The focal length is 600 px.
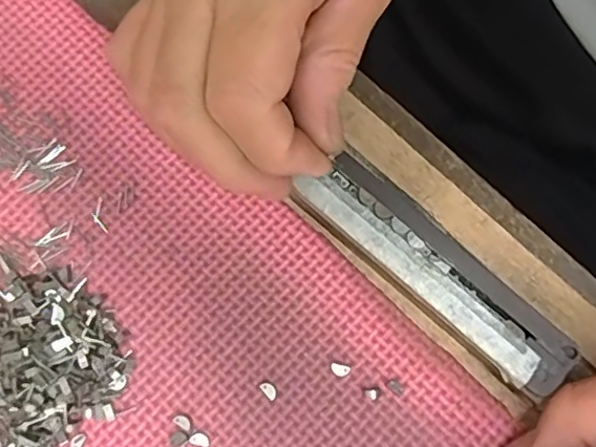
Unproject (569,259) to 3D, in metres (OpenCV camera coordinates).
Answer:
(0.103, 0.014, 0.222)

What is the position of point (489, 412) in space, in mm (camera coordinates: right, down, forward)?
(66, 65, 202)

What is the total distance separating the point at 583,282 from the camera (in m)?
0.219

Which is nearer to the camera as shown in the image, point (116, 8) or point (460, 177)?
point (460, 177)

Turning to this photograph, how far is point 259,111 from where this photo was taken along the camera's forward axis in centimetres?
16.2

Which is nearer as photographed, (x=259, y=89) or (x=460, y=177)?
(x=259, y=89)

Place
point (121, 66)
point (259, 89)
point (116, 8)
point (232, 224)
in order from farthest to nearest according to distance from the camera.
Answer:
point (116, 8), point (232, 224), point (121, 66), point (259, 89)

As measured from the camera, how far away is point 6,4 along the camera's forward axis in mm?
241

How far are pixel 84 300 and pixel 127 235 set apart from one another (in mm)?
27

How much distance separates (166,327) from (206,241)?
34 mm

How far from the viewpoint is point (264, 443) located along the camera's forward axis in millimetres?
205

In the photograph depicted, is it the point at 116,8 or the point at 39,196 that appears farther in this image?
the point at 116,8

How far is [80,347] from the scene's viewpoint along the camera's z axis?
211 millimetres

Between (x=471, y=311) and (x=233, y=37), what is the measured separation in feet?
0.366

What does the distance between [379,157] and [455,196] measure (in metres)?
0.034

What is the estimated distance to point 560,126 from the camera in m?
0.307

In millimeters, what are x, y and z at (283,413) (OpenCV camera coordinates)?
(-5, 66, 206)

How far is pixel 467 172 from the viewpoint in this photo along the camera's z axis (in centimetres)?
23.1

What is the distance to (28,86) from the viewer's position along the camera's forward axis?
0.768 ft

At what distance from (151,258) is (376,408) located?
0.096m

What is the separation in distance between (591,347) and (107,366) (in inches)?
6.88

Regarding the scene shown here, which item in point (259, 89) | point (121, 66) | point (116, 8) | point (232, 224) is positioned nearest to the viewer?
point (259, 89)

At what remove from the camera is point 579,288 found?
21.9cm
